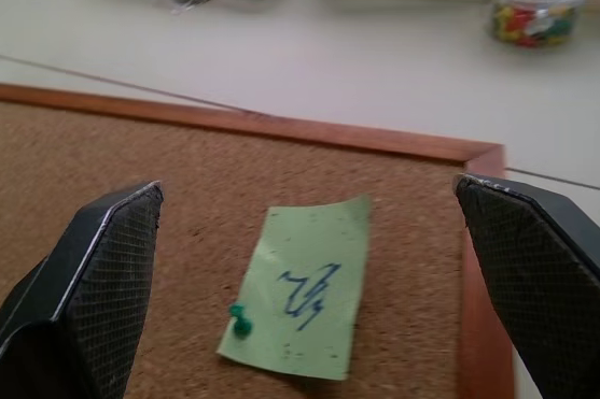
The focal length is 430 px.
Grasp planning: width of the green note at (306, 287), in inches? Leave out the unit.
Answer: 1.9
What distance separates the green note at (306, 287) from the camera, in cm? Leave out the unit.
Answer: 17.3
